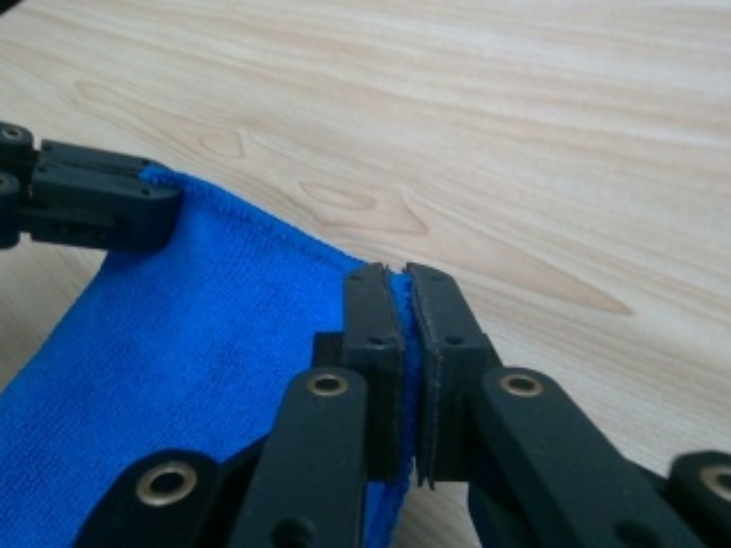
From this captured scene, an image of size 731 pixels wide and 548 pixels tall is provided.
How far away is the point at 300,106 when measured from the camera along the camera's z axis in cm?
24.3

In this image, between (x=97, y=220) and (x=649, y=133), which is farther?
(x=649, y=133)

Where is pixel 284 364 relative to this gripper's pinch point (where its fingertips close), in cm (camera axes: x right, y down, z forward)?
(-2.9, 1.9, 2.9)

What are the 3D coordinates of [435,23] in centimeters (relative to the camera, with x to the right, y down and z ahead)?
(3.6, -13.0, 25.8)

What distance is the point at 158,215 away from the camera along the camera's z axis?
0.484 feet

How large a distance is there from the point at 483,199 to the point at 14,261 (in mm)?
209

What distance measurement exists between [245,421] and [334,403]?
82mm

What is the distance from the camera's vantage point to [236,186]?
22.0cm

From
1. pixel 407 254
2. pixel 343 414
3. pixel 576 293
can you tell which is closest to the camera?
pixel 343 414

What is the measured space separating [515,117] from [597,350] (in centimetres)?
10.7

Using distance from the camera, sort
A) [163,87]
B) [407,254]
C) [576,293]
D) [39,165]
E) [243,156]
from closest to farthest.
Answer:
1. [39,165]
2. [576,293]
3. [407,254]
4. [243,156]
5. [163,87]

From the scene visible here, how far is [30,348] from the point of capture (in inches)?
7.57

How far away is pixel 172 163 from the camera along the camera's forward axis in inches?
9.36

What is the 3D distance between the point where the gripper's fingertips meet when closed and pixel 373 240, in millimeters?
78

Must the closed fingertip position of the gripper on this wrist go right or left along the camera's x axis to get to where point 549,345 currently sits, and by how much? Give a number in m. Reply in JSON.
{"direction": "right", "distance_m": 0.051}

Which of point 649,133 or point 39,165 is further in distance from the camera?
point 649,133

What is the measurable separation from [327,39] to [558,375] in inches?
8.43

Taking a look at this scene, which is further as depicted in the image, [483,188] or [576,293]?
[483,188]

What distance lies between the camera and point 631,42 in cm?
22.1

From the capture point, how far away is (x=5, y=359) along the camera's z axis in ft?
0.628

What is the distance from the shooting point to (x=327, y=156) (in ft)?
0.718

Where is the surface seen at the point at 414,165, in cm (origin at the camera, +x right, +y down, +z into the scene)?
(2.0, -4.5, 20.5)

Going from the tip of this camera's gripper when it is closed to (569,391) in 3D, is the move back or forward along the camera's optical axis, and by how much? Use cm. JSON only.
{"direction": "forward", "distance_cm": 3.2}

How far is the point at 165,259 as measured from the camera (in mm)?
161

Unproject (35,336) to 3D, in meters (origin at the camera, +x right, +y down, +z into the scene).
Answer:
(-0.133, 0.025, 0.195)

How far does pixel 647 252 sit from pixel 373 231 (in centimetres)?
9.3

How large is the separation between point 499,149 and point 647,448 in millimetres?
120
